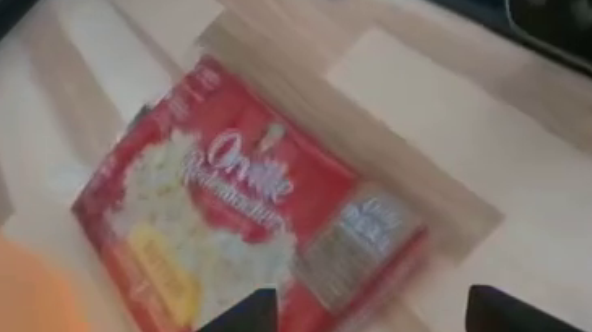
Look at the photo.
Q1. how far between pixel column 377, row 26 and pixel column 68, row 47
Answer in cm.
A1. 26 centimeters

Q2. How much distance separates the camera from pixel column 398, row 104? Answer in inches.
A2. 8 inches

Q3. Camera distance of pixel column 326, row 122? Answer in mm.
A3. 230 millimeters

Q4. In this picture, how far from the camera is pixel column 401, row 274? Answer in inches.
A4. 7 inches

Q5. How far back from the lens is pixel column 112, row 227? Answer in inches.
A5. 10 inches

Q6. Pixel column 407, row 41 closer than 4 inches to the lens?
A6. no

